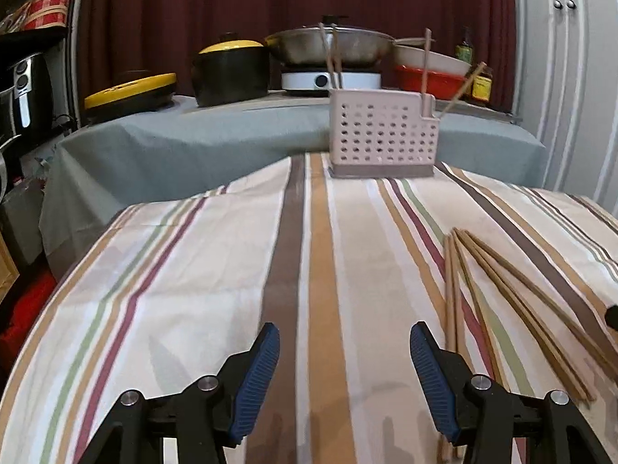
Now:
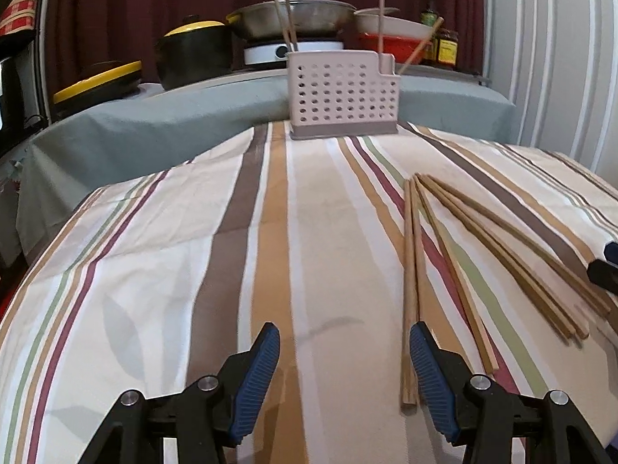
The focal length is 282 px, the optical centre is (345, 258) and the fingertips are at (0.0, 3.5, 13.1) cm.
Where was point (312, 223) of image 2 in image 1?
[360, 282]
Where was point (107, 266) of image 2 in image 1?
[150, 304]
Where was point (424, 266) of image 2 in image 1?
[463, 333]
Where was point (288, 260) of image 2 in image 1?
[339, 324]
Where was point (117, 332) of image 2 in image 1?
[167, 378]
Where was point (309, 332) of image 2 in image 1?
[361, 397]
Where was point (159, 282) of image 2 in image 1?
[211, 332]
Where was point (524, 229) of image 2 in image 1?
[550, 291]
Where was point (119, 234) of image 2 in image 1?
[160, 267]
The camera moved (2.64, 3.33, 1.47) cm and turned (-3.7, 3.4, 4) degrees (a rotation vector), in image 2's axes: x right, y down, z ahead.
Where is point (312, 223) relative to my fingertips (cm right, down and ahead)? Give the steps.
Same point in image 1: (360, 282)
Lens distortion: small
Corrected for the turn = (360, 282) rotated by (3.7, -3.4, -4) degrees = (344, 263)
Parallax in y = 263 - 223 = 40 px
Pixels from centre = 263 - 258 = 5 px
Depth = (focal length · move down - pixels from centre · move ahead) / parallax = (282 · 3.33 - 5 · 1.47) / 40 = (939.06 - 7.35) / 40 = 931.71 / 40 = 23.3 cm
Right of the camera = (x - centre x) · depth / focal length = (312 - 345) · 23.3 / 282 = -2.7 cm
Down from the camera = (y - centre y) · depth / focal length = (223 - 258) · 23.3 / 282 = -2.9 cm
Offset = (right, down, depth) - fingertips = (-2.7, -2.9, 23.3) - (0.0, 3.5, 13.1) = (-2.7, -6.4, 10.2) cm
Would the fingertips close on that exact spot? no
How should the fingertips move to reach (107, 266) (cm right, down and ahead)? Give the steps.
Same point in image 1: (150, 304)
Lens distortion: too large to triangulate
Estimated depth ≈ 18.2 cm
Right of the camera ≈ -21.1 cm
Down from the camera ≈ 0.7 cm
Offset = (right, down, depth) - fingertips = (-21.1, 0.7, 18.2) - (0.0, 3.5, 13.1) = (-21.1, -2.8, 5.1) cm
Would the fingertips close on that exact spot? no
